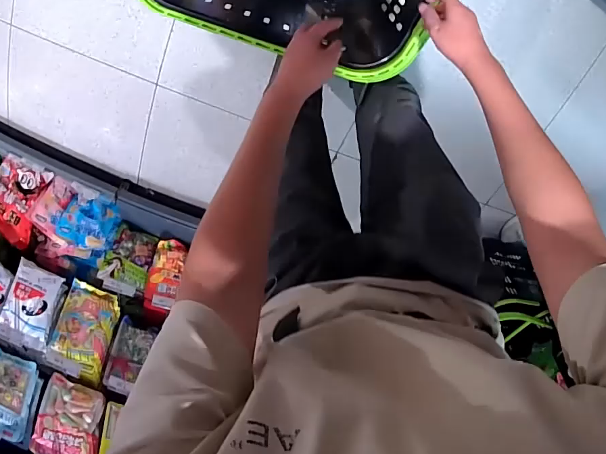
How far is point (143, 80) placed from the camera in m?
1.117

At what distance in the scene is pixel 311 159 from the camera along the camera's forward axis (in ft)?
2.115

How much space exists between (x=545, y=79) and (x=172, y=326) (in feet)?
4.084

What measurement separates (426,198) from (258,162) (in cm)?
24.6

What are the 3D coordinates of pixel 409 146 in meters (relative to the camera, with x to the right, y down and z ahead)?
(0.157, -0.117, 0.589)

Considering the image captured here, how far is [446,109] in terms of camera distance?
1125mm

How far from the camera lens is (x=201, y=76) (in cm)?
111.0

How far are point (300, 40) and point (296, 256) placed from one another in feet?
0.898

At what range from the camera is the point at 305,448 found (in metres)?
0.221

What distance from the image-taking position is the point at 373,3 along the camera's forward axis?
754 mm

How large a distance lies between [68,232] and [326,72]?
104.4 cm

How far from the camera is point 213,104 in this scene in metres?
1.174

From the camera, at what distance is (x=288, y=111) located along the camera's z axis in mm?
421

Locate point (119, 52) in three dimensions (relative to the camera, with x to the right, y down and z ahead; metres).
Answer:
(-0.559, -0.463, 1.052)

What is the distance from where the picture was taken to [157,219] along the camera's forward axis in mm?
1420

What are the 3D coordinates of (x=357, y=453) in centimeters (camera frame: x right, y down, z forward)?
(2.3, 13.2, 21.3)
